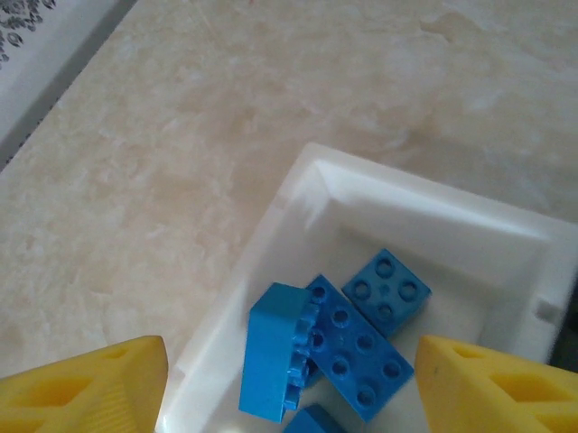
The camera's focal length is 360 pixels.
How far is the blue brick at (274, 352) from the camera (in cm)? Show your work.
True size ~ 2.7 cm
Endpoints: (246, 347), (307, 358)
Size in the image = sqrt((307 - 246)**2 + (358 - 347)**2) = 62 px
Depth = focal length * true size / size in the image = 360 * 2.7 / 62 = 15.7 cm
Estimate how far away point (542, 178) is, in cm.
21.2
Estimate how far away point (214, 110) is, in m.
0.316
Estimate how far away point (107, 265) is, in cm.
28.5
